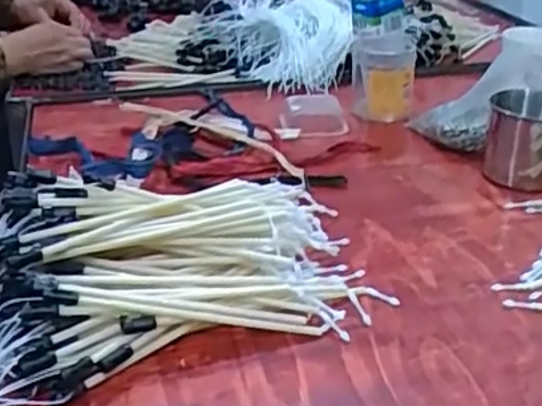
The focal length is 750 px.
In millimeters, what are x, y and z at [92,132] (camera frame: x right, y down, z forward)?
(-219, -87, 929)

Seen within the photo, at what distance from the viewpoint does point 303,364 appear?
0.530 m

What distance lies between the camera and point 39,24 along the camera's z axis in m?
1.175

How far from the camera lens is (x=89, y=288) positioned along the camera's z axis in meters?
0.535

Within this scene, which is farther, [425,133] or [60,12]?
[60,12]

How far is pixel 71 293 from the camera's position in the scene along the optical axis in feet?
1.699

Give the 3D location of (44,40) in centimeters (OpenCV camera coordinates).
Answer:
(-34.4, -24.8, 115.5)

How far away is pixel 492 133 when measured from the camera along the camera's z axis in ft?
2.704

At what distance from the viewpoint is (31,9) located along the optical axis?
120.0 cm

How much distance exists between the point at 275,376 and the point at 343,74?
2.152ft

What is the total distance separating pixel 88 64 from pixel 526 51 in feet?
2.159

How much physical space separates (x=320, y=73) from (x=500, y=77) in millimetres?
300

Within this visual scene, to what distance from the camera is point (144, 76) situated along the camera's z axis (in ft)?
3.820

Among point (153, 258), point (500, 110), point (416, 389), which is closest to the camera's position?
point (416, 389)

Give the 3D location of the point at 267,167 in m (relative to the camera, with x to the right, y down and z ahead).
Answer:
(-0.004, -0.040, 0.844)

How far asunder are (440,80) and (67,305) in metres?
0.852

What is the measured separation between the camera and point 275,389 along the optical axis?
510 millimetres

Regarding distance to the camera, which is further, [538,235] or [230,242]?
[538,235]

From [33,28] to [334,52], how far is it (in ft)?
1.526

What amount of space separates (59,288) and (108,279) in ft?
0.136

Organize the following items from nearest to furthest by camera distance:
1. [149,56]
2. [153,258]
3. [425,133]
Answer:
[153,258]
[425,133]
[149,56]

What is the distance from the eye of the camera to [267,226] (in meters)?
0.594

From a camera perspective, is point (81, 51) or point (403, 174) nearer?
point (403, 174)
